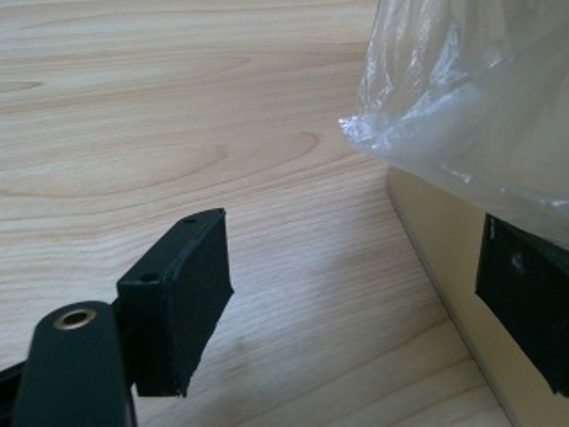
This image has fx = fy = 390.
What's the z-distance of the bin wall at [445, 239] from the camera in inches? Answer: 4.8
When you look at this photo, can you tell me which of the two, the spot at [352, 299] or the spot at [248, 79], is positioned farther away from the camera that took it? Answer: spot at [248, 79]
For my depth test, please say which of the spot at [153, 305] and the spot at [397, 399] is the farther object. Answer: spot at [397, 399]
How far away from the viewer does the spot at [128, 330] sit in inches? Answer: 2.7
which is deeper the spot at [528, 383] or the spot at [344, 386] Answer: spot at [344, 386]
